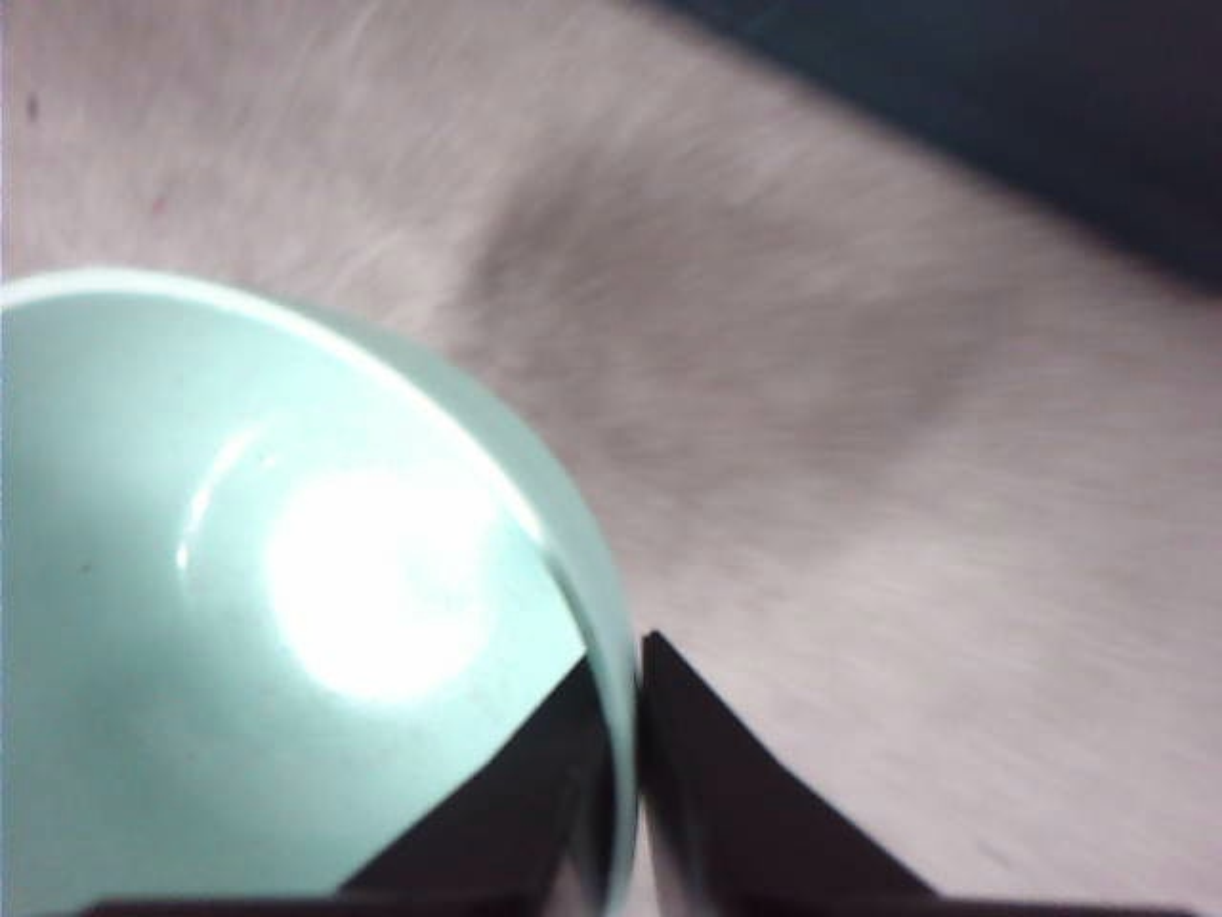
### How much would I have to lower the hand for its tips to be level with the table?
10.3cm

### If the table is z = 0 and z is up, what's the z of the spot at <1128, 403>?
0.0cm

